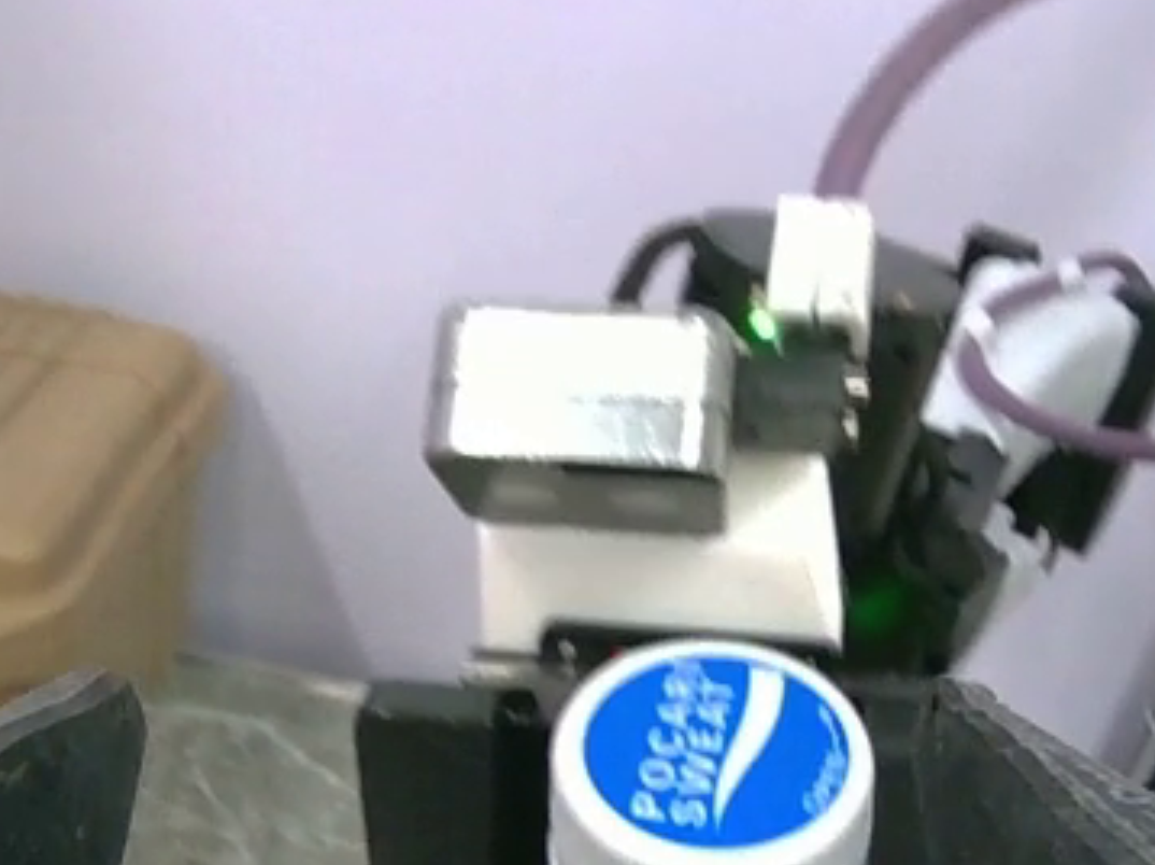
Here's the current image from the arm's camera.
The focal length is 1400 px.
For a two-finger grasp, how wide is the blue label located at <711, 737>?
3 cm
